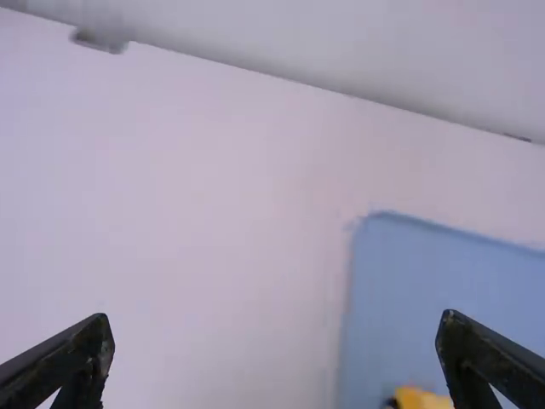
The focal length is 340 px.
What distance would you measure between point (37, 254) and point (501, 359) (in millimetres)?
328

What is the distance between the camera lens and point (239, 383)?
0.26 meters

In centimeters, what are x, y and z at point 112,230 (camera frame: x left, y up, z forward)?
(14.6, -2.0, 30.2)

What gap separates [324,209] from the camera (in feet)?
1.14

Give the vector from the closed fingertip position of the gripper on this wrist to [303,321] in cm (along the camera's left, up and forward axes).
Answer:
(-2.5, -6.3, 19.4)

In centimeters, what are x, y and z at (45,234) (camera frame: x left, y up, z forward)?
(20.1, -2.3, 29.1)

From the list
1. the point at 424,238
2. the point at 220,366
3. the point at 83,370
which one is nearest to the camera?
the point at 83,370

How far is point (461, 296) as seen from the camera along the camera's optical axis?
31.9 centimetres

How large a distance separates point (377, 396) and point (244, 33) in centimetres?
41.6

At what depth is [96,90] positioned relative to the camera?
37.9 cm

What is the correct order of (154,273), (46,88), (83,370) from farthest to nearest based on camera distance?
(46,88) > (154,273) > (83,370)

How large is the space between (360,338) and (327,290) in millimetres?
49

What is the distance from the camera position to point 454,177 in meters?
0.40

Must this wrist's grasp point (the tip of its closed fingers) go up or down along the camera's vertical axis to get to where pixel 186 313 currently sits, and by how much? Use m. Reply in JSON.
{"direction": "down", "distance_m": 0.053}

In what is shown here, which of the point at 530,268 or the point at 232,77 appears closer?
the point at 530,268

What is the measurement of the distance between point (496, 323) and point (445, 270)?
2.49 inches

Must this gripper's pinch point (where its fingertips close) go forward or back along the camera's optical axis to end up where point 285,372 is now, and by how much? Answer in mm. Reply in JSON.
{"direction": "forward", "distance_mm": 172}

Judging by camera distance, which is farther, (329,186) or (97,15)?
(97,15)

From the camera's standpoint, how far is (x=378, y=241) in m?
0.34

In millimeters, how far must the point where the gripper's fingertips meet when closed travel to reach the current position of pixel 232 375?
194

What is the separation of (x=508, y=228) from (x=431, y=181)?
99mm

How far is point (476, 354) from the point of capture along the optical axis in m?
0.08

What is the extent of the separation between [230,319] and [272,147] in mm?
191

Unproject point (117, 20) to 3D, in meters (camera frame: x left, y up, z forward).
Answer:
(0.203, 0.245, 0.431)

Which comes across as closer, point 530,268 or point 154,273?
point 154,273

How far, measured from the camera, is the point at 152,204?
1.051ft

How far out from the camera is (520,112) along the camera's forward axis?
43.9 centimetres
